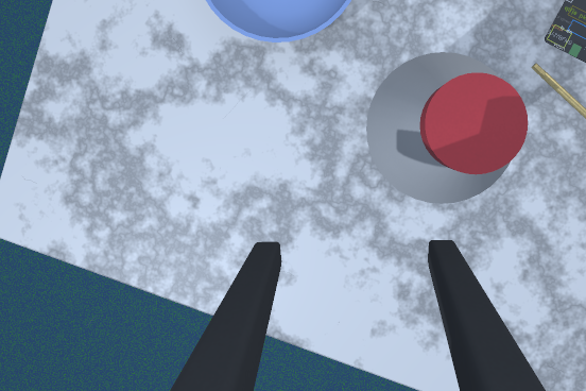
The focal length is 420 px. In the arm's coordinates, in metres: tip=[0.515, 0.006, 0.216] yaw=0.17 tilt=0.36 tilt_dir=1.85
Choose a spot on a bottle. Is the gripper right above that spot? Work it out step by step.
Bottle: at (451, 128)
Where the gripper would land: (365, 177)
Error right in the image ~ 0.029 m
Error up in the image ~ 0.033 m
Image right, in the arm's axes = (cos(yaw), sin(yaw)) = (cos(0.17), sin(0.17)) = (0.986, 0.169)
Image up, in the arm's axes = (-sin(yaw), cos(yaw)) = (-0.169, 0.986)
Move = error right * image right + error up * image up = 0.029 * (0.986, 0.169) + 0.033 * (-0.169, 0.986) = (0.023, 0.037) m
Goal = tip + move = (0.515, 0.006) + (0.023, 0.037) = (0.538, 0.043) m
Length of the move = sqrt(0.023**2 + 0.037**2) = 0.044 m
Lined up (within 0.02 m)? 0.044 >= 0.02, so no
